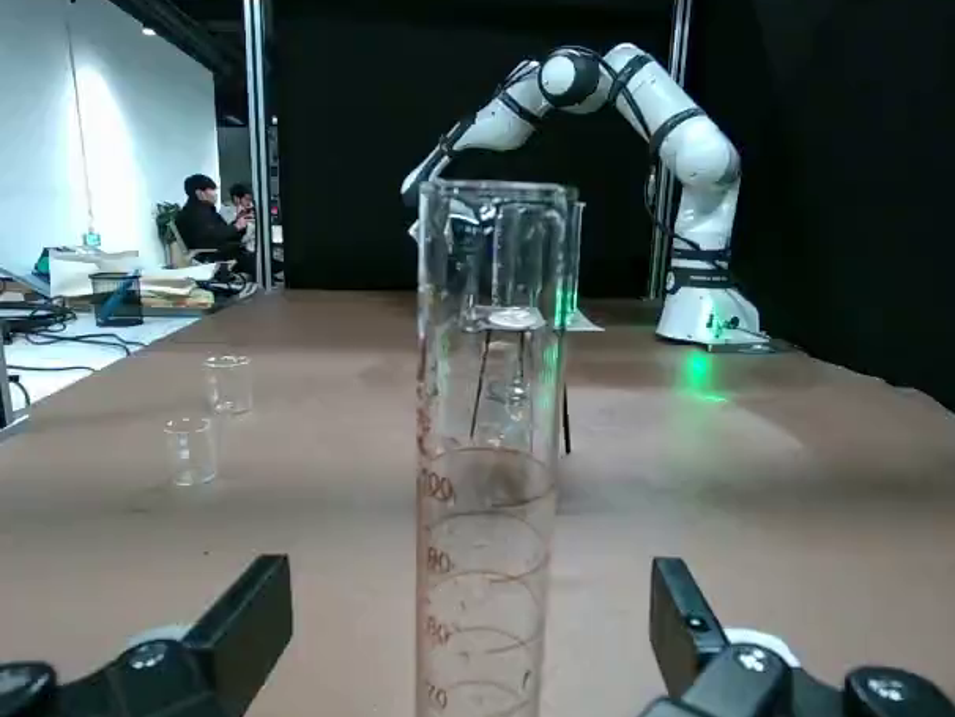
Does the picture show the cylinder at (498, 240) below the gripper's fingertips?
no
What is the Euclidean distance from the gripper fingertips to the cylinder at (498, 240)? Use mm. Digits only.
86
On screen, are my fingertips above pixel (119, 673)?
yes
